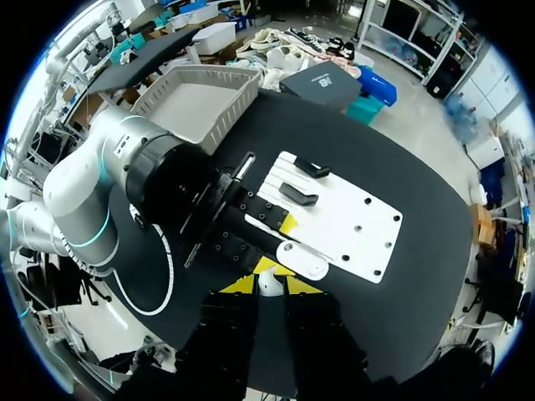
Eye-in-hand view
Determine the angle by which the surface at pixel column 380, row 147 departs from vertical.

90°

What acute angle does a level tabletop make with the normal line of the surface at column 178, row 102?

90°

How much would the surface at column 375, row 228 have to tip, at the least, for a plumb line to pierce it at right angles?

1°

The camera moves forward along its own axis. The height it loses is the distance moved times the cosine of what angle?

15°

